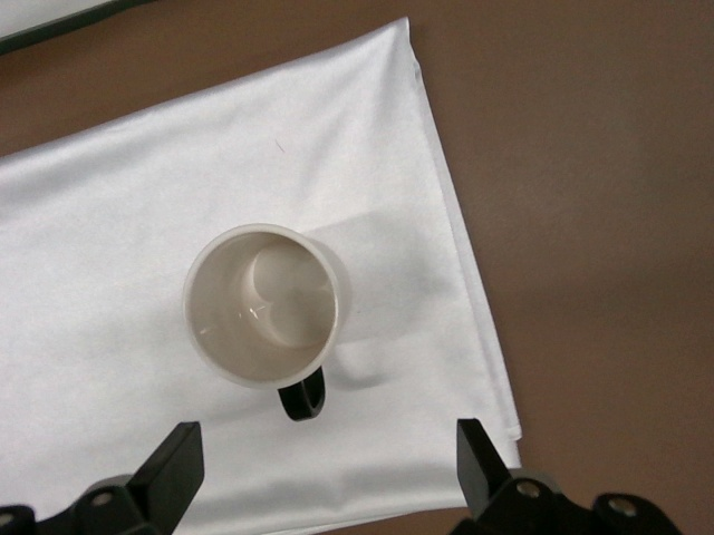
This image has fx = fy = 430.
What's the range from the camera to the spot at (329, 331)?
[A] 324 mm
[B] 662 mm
A
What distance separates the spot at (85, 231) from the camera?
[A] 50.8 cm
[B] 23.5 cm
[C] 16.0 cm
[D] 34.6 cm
D
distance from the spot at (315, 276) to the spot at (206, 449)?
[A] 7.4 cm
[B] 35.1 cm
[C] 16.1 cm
C
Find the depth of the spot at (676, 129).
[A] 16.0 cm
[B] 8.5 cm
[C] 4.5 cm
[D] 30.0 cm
D
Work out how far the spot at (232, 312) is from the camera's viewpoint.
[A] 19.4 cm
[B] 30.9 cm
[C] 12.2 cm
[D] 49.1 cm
B
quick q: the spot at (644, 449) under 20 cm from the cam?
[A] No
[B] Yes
A
